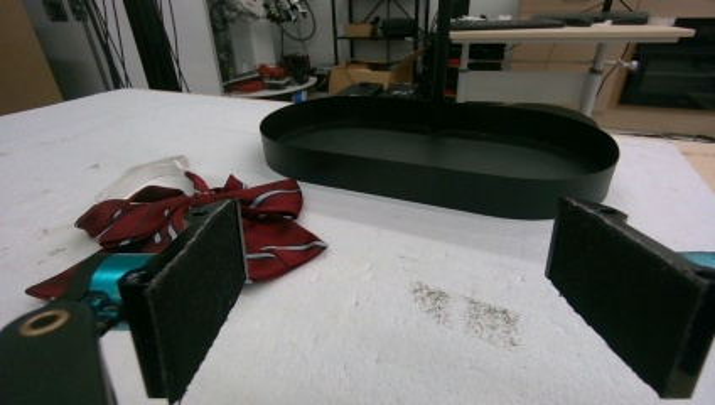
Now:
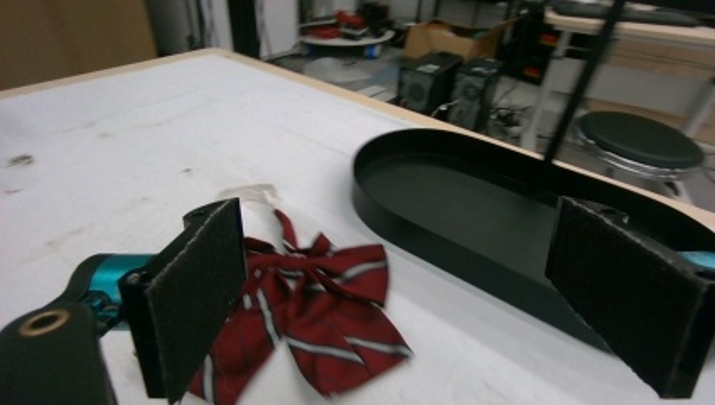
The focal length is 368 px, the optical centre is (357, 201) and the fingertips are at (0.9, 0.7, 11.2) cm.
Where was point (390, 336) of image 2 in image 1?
[305, 238]
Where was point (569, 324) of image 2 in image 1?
[474, 207]
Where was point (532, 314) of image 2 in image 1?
[441, 206]
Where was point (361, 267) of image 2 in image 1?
[273, 192]
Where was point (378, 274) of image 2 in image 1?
[291, 196]
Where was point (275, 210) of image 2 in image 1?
[186, 172]
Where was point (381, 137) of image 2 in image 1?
[287, 107]
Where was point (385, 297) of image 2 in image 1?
[299, 214]
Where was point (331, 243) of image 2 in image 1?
[242, 183]
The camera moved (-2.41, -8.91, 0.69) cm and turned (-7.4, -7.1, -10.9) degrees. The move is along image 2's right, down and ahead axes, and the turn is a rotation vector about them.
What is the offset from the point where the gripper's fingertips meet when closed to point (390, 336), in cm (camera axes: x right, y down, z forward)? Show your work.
In image 1: (305, 238)
Lens distortion: small
Corrected for the turn = (305, 238) rotated by (7.4, 7.1, 10.9) degrees = (349, 184)
Parallax in y = 184 - 336 = -152 px
Pixels from centre = 184 - 201 = -17 px
Depth = (focal length · move down - pixels from centre · move ahead) / parallax = (368 · (-8.91) - (-17) · 0.69) / (-152) = (-3278.88 - (-11.73)) / (-152) = -3267.15 / (-152) = 21.5 cm
Right of the camera = (x - centre x) · depth / focal length = (390 - 357) · 21.5 / 368 = 1.9 cm
Down from the camera = (y - centre y) · depth / focal length = (336 - 201) · 21.5 / 368 = 7.9 cm
From the fingertips = (right, down, depth) - fingertips = (1.9, 7.9, 21.5) - (0.9, 0.7, 11.2) = (1.0, 7.2, 10.3) cm
Is that point where the fingertips would close? no
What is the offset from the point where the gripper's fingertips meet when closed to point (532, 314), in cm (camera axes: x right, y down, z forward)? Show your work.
In image 1: (441, 206)
Lens distortion: small
Corrected for the turn = (441, 206) rotated by (7.4, 7.1, 10.9) degrees = (493, 179)
Parallax in y = 179 - 314 = -135 px
Pixels from centre = 179 - 201 = -22 px
Depth = (focal length · move down - pixels from centre · move ahead) / parallax = (368 · (-8.91) - (-22) · 0.69) / (-135) = (-3278.88 - (-15.18)) / (-135) = -3263.7 / (-135) = 24.2 cm
Right of the camera = (x - centre x) · depth / focal length = (532 - 357) · 24.2 / 368 = 11.5 cm
Down from the camera = (y - centre y) · depth / focal length = (314 - 201) · 24.2 / 368 = 7.4 cm
From the fingertips = (right, down, depth) - fingertips = (11.5, 7.4, 24.2) - (0.9, 0.7, 11.2) = (10.6, 6.7, 13.0) cm
Is that point where the fingertips would close? no
